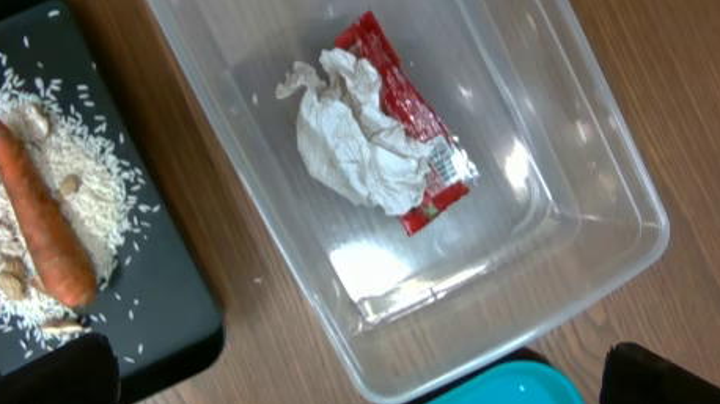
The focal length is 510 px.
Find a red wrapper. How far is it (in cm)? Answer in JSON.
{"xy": [401, 93], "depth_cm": 29.5}
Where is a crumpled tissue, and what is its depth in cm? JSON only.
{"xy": [352, 134], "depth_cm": 29.1}
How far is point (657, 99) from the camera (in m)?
0.378
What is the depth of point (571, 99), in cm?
28.7
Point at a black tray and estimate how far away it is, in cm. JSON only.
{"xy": [156, 290], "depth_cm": 34.6}
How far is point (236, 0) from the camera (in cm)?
34.5
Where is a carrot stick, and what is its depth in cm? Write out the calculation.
Location: (36, 227)
Opposite edges: (9, 127), (80, 307)
Apparent size = √((80 - 9)² + (307 - 127)²) = 193 px
Actual size ≈ 12.2 cm
Distance = focal length × actual size / apparent size = 510 × 12.2 / 193 = 32.2 cm
